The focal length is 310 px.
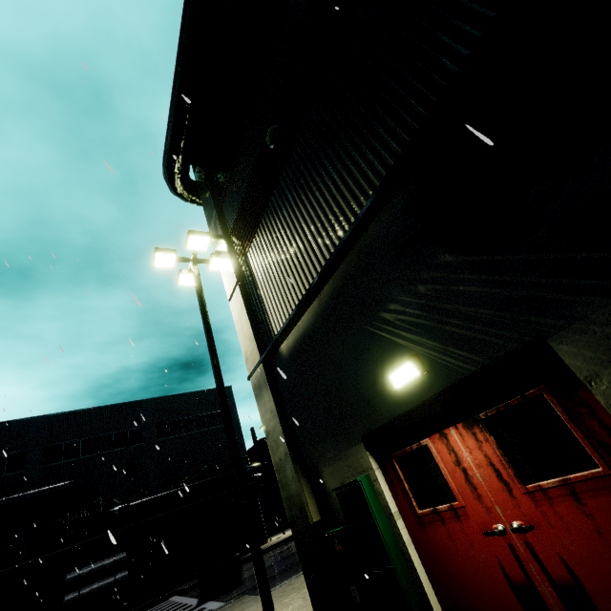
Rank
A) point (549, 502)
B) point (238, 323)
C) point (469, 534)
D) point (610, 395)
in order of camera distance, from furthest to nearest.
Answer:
point (238, 323), point (469, 534), point (549, 502), point (610, 395)

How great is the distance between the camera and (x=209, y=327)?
9086 mm

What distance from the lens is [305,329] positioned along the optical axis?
6.11 metres

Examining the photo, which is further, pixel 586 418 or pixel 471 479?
pixel 471 479

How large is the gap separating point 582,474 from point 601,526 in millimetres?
412

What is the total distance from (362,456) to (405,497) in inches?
31.3

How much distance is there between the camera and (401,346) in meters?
4.14

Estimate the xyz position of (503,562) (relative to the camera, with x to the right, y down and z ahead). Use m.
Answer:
(2.08, 2.70, 3.21)

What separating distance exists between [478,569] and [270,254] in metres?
6.36

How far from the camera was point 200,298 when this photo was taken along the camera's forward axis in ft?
31.5

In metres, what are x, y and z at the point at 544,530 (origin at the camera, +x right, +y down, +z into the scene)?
(2.28, 2.14, 2.91)

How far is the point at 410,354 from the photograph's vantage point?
13.2 ft

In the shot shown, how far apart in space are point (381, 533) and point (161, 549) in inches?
1094

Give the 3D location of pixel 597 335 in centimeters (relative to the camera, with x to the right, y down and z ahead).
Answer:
(239, 25, 250)

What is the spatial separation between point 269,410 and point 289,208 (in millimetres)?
4537

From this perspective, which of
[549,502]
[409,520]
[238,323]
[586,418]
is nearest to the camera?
[586,418]

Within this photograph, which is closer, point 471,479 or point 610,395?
point 610,395

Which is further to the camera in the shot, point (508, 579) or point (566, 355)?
point (508, 579)

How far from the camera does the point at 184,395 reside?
3172 centimetres

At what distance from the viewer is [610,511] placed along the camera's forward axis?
8.29 feet

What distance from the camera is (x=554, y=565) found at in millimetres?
2846

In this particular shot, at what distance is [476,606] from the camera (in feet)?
11.3

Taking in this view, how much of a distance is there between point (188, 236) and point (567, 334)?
9.46m
